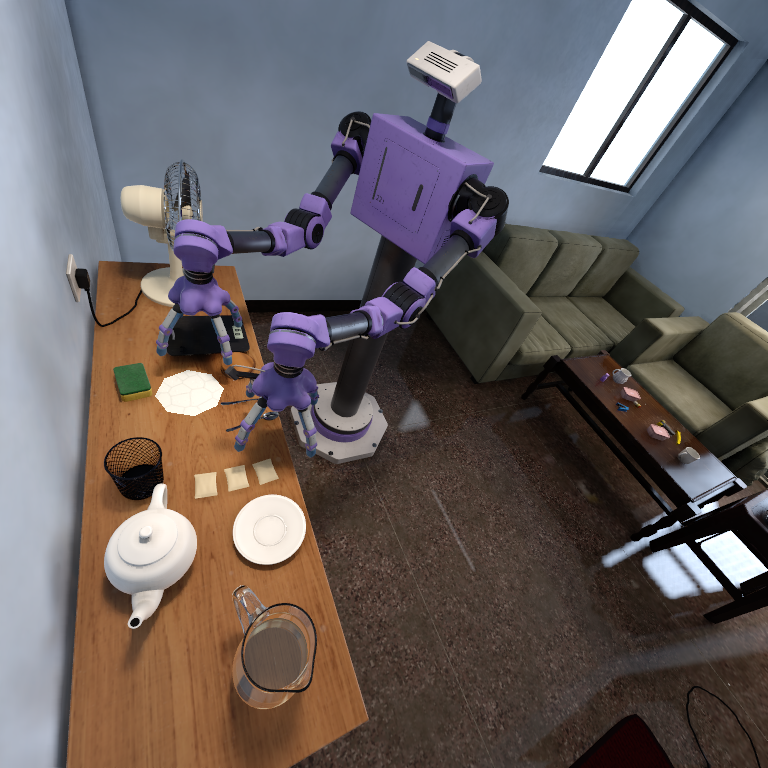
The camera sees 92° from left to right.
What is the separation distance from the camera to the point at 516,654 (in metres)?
1.531

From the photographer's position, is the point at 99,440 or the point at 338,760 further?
the point at 338,760

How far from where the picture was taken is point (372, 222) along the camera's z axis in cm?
124.0

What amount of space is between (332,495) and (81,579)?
3.807ft

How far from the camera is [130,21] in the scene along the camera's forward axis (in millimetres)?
1342

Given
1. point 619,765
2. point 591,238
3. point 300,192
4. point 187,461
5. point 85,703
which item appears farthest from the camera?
point 591,238

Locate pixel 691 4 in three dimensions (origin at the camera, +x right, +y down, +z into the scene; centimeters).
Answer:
(179.8, -221.9, 216.9)

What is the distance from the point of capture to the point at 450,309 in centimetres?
274.2

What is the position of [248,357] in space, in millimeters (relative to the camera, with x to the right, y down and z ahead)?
(-396, -77, 1083)

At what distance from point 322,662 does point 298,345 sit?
1.901 feet

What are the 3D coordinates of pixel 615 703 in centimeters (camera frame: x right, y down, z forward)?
(94.6, 130.5, 151.5)

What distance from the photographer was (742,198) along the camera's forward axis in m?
2.783

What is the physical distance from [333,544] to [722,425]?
250.0cm

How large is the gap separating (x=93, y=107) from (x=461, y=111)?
1724mm

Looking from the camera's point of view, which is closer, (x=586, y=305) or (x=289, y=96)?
(x=289, y=96)

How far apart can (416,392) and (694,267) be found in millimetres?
2664

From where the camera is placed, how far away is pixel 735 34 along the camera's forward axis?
7.828 ft

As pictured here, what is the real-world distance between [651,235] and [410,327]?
2.407m

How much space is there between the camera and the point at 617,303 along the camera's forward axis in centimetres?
339.9

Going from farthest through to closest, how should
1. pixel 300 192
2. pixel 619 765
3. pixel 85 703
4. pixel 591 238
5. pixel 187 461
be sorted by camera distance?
pixel 591 238, pixel 300 192, pixel 619 765, pixel 187 461, pixel 85 703

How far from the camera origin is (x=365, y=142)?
1.132 meters

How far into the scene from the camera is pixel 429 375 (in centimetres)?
257.3

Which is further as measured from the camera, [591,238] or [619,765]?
[591,238]
